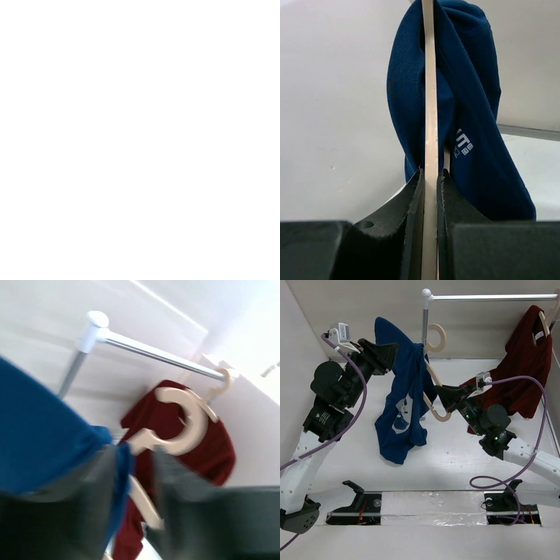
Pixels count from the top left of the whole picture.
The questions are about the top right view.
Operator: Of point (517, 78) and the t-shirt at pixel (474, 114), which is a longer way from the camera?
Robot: point (517, 78)
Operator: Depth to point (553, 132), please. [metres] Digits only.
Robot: 0.689
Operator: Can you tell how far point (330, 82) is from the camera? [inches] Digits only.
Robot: 27.7
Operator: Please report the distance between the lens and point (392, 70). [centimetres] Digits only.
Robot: 17.4
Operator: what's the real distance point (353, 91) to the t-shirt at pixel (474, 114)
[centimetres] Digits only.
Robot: 60.8
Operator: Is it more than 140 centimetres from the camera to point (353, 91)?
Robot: No
